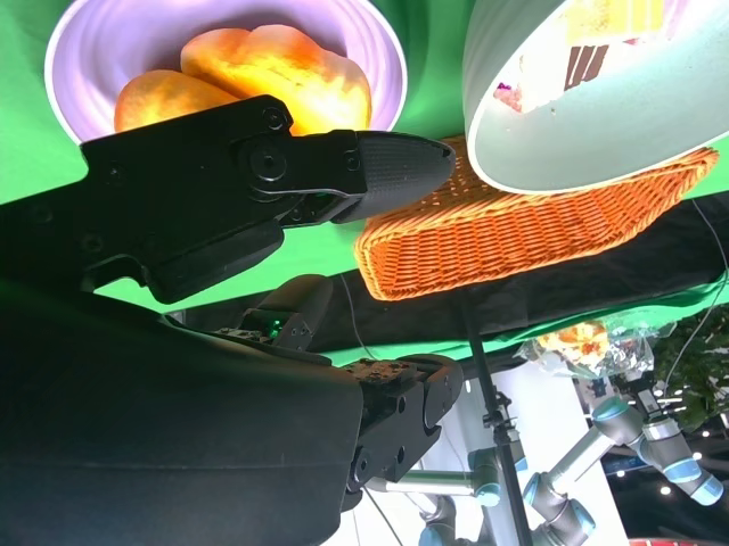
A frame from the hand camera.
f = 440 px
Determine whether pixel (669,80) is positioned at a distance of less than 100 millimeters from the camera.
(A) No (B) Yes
A

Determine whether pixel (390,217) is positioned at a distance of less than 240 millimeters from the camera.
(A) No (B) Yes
A

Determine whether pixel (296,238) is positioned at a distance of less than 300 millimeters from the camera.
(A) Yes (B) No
B

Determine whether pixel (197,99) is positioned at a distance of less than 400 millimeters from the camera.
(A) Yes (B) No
A

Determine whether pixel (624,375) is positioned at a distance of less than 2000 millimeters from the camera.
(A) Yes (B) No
A

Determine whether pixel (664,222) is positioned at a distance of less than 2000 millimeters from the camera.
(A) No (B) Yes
B

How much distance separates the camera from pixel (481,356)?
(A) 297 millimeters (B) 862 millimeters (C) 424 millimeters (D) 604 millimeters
B

